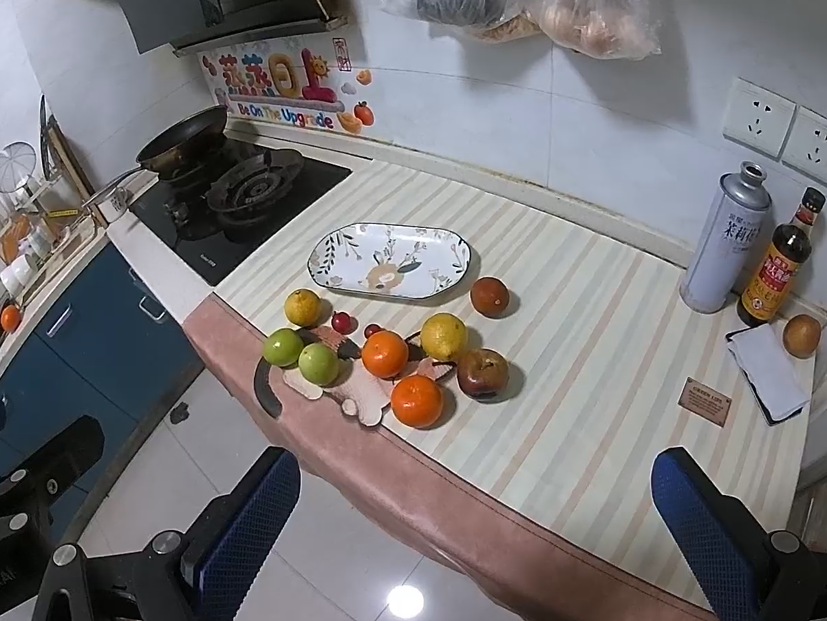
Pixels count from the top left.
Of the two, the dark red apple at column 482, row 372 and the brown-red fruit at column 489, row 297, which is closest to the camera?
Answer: dark red apple
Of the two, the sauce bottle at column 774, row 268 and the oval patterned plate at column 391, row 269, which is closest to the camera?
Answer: sauce bottle
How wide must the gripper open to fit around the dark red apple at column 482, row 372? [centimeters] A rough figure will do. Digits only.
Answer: 6
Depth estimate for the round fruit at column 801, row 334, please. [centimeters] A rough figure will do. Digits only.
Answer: 51
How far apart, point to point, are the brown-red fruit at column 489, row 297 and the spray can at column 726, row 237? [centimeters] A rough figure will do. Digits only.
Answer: 34
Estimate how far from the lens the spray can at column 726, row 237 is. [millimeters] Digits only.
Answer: 491
